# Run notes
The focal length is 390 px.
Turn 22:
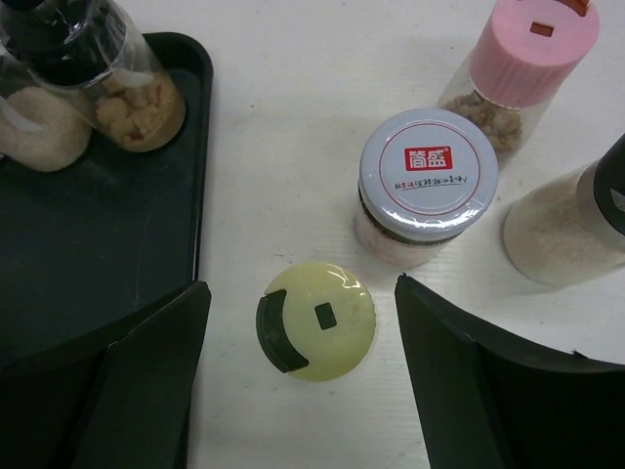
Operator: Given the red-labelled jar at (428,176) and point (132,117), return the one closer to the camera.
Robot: the red-labelled jar at (428,176)
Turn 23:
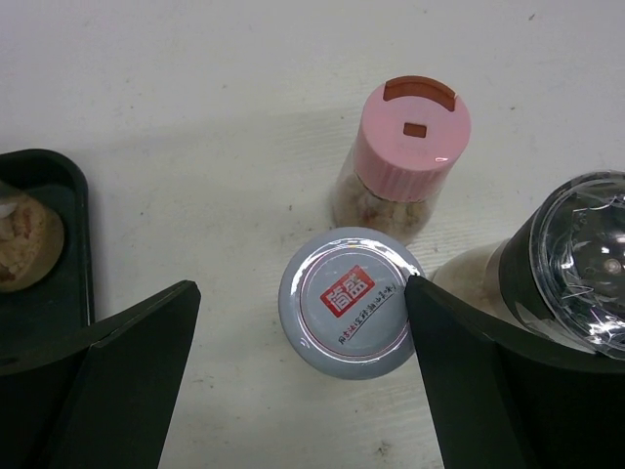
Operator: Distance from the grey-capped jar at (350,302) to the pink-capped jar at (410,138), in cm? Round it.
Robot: 7 cm
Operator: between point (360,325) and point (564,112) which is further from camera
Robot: point (564,112)
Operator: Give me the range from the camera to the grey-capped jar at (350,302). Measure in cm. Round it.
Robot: 15 cm
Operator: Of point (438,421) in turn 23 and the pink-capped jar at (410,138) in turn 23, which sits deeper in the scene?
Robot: the pink-capped jar at (410,138) in turn 23
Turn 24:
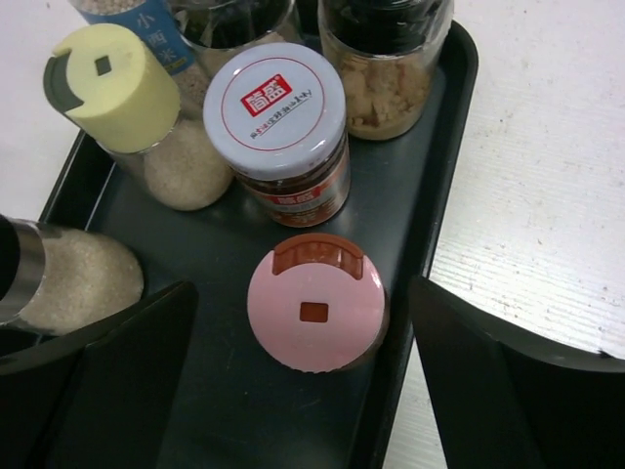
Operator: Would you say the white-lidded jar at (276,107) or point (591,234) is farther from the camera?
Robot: point (591,234)
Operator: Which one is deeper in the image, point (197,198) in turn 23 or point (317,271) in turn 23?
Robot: point (197,198) in turn 23
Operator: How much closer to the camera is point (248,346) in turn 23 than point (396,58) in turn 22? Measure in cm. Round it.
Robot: 5 cm
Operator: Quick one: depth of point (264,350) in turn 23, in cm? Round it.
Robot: 24 cm
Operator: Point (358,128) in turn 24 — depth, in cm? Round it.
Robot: 24 cm
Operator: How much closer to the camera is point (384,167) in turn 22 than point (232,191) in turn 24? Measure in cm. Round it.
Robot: 8 cm
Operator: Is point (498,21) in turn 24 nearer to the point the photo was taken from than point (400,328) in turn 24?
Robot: no
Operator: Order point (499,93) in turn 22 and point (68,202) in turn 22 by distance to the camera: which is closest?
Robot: point (499,93) in turn 22
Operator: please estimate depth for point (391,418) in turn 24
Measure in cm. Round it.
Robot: 19 cm
